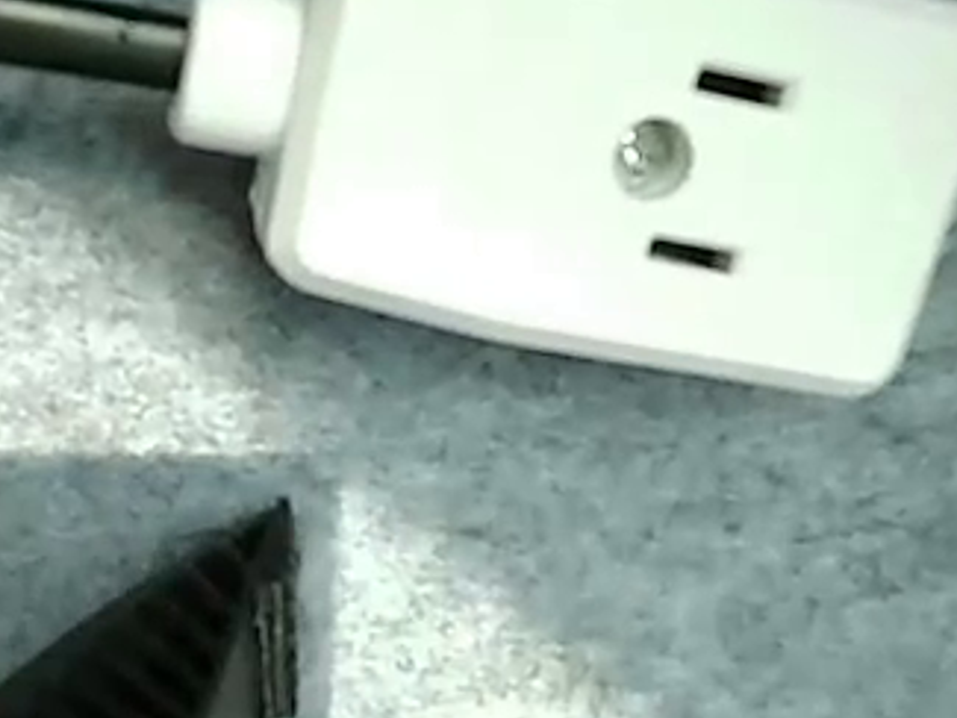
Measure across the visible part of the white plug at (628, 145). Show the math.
Actual size ≈ 5.5 cm
Endpoints: (190, 48), (949, 217)
Apparent size = sqrt((949 - 190)^2 + (217 - 48)^2) = 778 px
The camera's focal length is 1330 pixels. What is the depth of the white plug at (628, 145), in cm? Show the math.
Distance = focal length * actual size / apparent size = 1330 * 5.5 / 778 = 9.4 cm
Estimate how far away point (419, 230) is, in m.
0.09
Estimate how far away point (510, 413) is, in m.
0.12
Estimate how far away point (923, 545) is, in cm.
12.6
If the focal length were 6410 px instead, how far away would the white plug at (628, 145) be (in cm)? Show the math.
Distance = focal length * actual size / apparent size = 6410 * 5.5 / 778 = 45.3 cm
